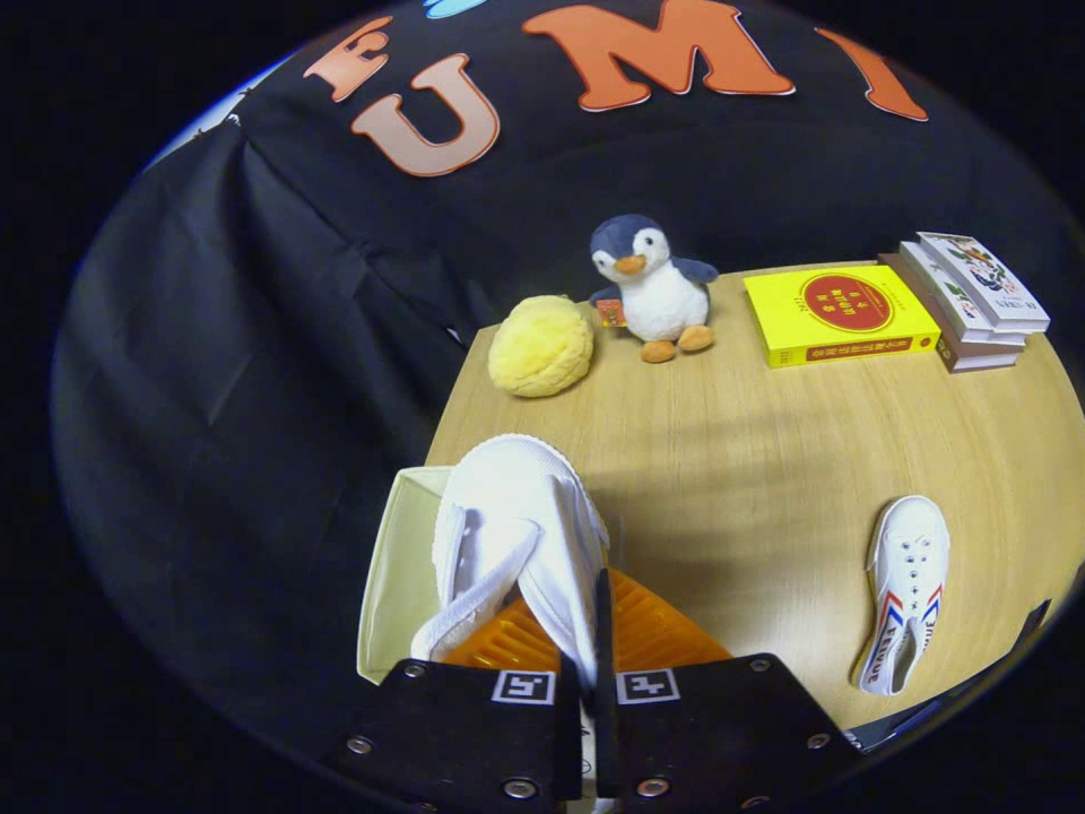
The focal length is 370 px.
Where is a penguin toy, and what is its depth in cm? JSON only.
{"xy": [652, 288], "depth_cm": 44.9}
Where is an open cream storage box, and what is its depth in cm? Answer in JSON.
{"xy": [405, 564], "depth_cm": 33.2}
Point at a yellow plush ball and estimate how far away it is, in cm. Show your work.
Location: (541, 345)
Edges: (495, 336), (592, 357)
Size in the image = √((592 − 495)² + (357 − 336)²) = 99 px
Real size ≈ 14.3 cm
Depth = focal length × real size / size in the image = 370 × 14.3 / 99 = 53.4 cm
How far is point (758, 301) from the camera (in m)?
0.462
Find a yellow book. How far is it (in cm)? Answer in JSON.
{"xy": [839, 315], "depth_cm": 39.5}
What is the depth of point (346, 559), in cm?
75.6
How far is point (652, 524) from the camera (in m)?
0.391
